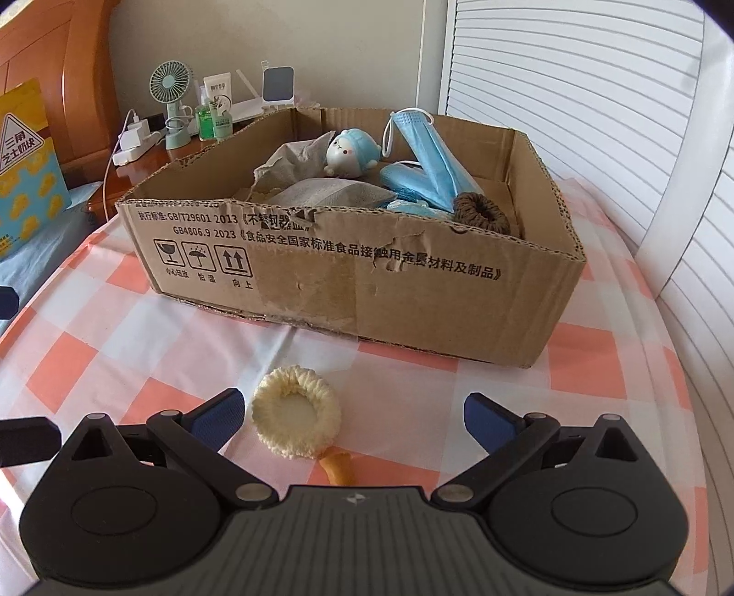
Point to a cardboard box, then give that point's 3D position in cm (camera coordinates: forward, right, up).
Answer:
(413, 294), at (15.2, 2.6, 0.9)

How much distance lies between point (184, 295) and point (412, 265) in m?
0.154

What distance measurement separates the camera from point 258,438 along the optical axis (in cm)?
15.1

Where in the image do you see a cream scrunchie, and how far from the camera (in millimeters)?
(297,417), 149 millimeters

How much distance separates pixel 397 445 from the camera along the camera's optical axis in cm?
15.1

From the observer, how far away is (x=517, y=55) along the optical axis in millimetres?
432

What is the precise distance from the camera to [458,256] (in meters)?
0.131

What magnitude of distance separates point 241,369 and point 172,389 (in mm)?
43

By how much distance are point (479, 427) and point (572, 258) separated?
0.253 feet

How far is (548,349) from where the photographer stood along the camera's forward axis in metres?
0.184

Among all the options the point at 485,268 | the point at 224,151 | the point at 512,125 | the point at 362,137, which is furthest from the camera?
the point at 512,125

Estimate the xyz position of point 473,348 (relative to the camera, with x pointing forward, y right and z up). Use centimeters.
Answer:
(16.6, 6.0, -1.7)

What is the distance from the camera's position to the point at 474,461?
0.142 meters

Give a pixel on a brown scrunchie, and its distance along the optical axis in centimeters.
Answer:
[481, 213], 23.3 centimeters

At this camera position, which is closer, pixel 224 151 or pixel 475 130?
pixel 224 151

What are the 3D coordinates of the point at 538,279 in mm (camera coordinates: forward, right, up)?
(126, 75, 14)

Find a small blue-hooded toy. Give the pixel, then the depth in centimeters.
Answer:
[350,154], 28.1 centimeters

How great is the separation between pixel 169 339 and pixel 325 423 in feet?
0.393

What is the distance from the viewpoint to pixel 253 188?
229 mm

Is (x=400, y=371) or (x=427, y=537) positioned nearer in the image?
(x=427, y=537)

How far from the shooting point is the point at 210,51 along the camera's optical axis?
63.2cm
